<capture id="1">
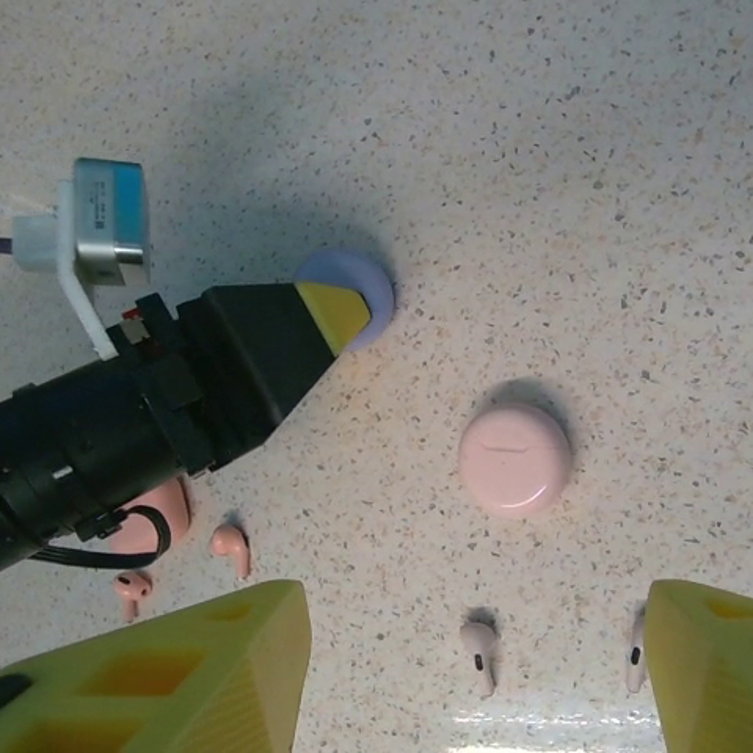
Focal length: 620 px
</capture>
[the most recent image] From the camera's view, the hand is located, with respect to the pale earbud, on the right.
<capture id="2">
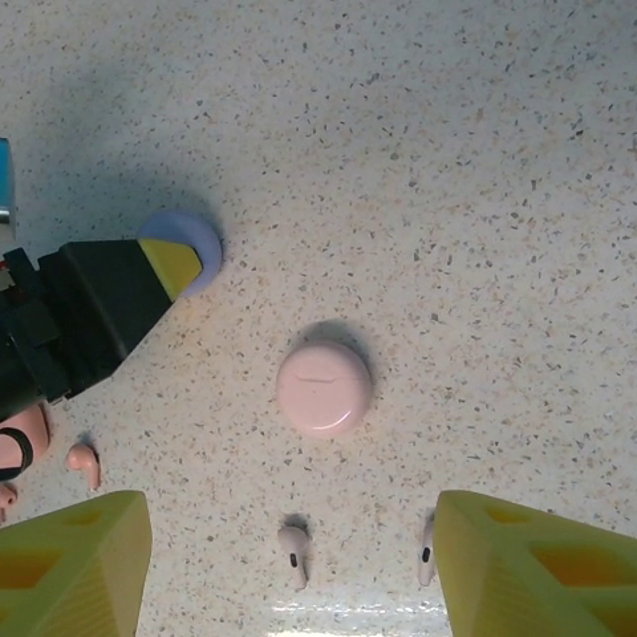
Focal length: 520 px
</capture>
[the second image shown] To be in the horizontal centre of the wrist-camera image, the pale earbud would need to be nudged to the right.
